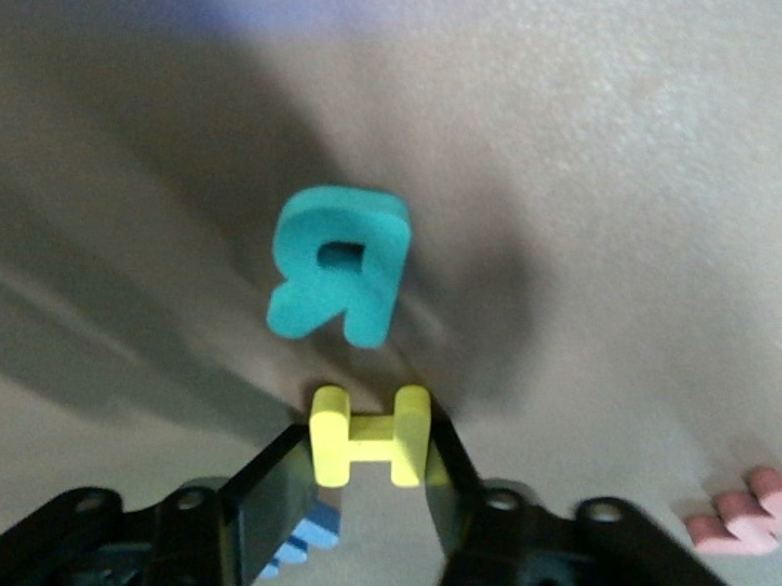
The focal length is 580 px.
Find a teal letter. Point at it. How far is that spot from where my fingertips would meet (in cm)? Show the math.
Where the fingertips would meet: pixel (370, 468), depth ≈ 16.4 cm
Teal letter: pixel (339, 241), depth ≈ 11.4 cm
Forward = object depth − fingertip depth = 11.4 − 16.4 = -5.0 cm
Right of the fingertips ≈ -0.3 cm
Down from the fingertips ≈ -6.4 cm
Total distance = √(forward² + right² + down²) = √((-5.0)² + (-0.3)² + (-6.4)²) = 8.1 cm
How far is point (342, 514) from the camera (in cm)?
17.6
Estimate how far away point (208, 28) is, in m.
0.09
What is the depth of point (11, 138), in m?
0.10
